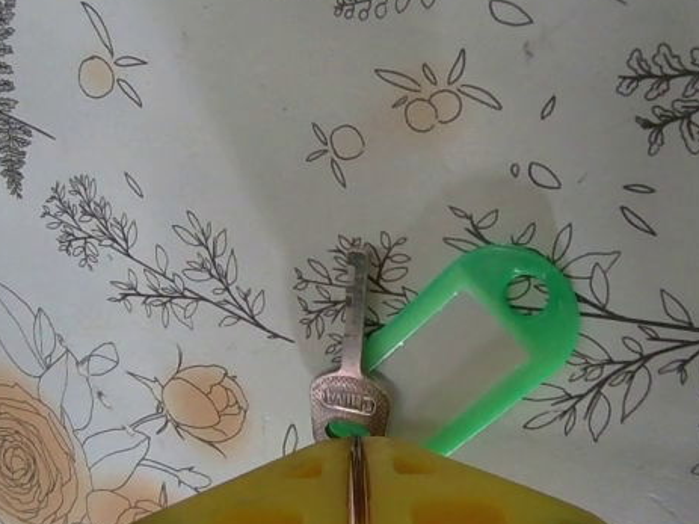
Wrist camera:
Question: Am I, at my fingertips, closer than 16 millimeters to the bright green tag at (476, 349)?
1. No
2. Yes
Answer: 1

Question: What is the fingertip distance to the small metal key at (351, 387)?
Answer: 13 millimeters.

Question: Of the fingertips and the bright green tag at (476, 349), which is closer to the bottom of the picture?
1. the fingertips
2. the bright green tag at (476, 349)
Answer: 1

